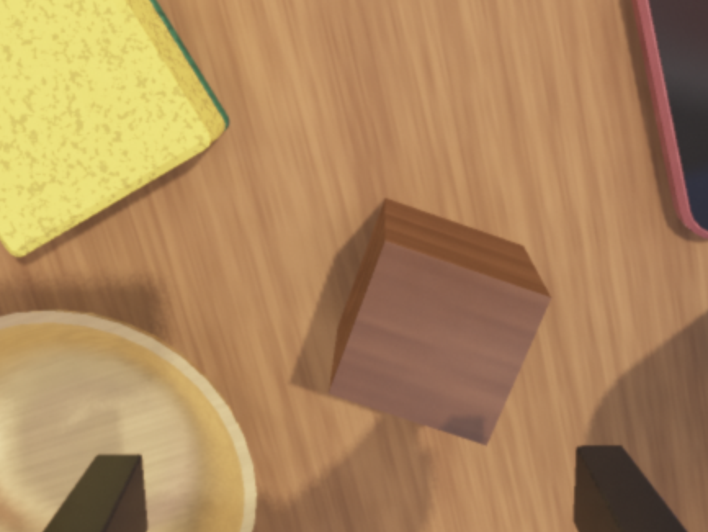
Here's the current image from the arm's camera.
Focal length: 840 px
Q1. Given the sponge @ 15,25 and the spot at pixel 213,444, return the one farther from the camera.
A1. The spot at pixel 213,444, by depth.

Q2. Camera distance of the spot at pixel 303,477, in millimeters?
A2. Somewhere near 248 millimeters.

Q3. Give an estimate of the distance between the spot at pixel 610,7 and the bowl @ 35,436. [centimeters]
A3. Approximately 19.3 centimeters.

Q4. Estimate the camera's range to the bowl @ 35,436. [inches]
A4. Depth: 9.5 inches.

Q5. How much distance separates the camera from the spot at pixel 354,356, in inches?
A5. 7.6 inches, roughly.

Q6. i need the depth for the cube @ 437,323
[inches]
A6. Maybe 7.5 inches.

